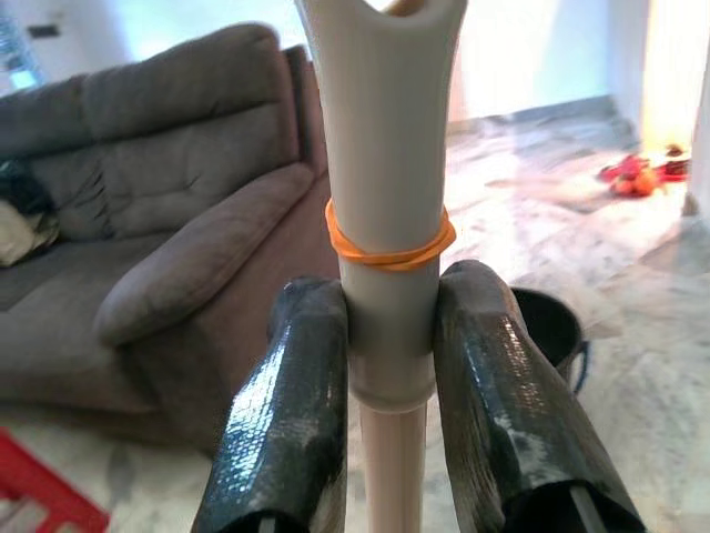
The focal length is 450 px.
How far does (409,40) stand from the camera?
61mm

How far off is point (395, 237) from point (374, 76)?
0.027 meters

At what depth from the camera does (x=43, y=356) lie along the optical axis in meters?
1.012

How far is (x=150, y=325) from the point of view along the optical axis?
0.834m

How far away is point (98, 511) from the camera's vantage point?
1.027 meters

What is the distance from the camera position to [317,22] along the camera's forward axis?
63mm

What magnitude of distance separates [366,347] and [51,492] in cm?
115.9

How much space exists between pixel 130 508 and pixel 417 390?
123.1cm

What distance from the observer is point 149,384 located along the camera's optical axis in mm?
963

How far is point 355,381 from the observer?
107mm

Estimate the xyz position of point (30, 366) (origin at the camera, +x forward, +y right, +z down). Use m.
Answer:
(1.037, -0.751, 0.237)

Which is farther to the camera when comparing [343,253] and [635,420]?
[635,420]

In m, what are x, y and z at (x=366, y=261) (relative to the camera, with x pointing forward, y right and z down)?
(0.081, 0.002, -0.001)

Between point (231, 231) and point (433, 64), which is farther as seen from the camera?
point (231, 231)

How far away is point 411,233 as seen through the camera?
0.078 metres

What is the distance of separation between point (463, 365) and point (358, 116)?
0.041 metres

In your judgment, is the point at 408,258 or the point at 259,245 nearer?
the point at 408,258
